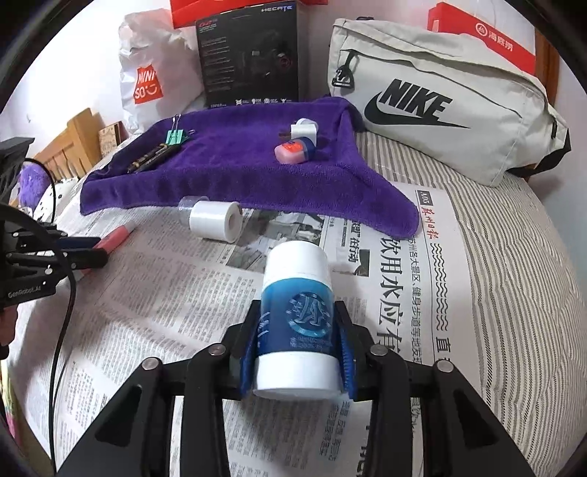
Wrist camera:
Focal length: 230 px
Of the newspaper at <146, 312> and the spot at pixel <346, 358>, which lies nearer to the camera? the spot at pixel <346, 358>
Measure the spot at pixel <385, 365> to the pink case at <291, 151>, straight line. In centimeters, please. 20.0 centimeters or so.
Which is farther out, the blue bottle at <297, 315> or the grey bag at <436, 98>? My answer is the grey bag.
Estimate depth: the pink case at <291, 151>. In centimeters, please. Roughly 20.8 centimeters from the viewpoint.
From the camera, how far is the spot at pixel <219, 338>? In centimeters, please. Close to 11.5 centimeters.
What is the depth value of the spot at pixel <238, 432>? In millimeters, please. The depth is 81 millimeters.
